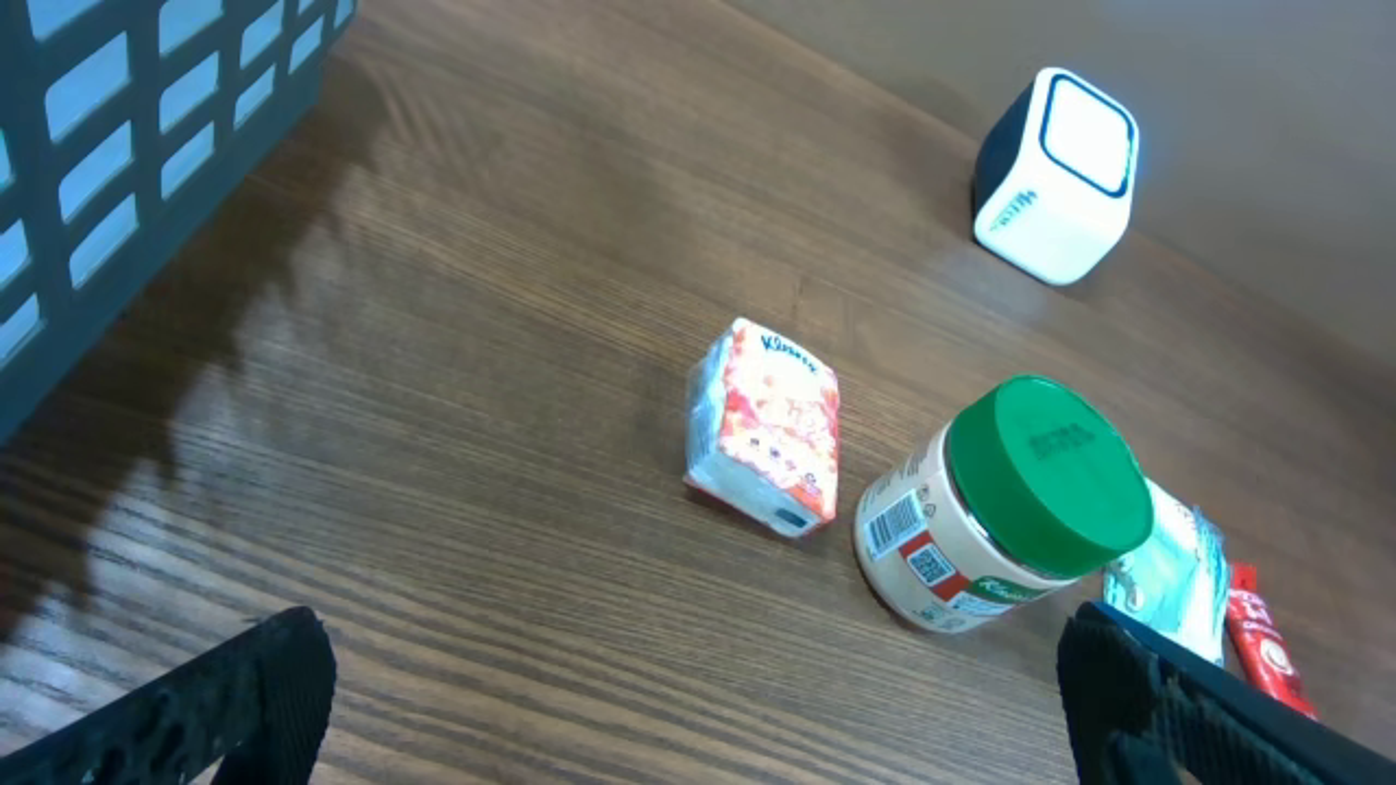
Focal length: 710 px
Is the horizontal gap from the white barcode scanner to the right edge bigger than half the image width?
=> No.
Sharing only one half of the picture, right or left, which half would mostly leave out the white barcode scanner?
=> Left.
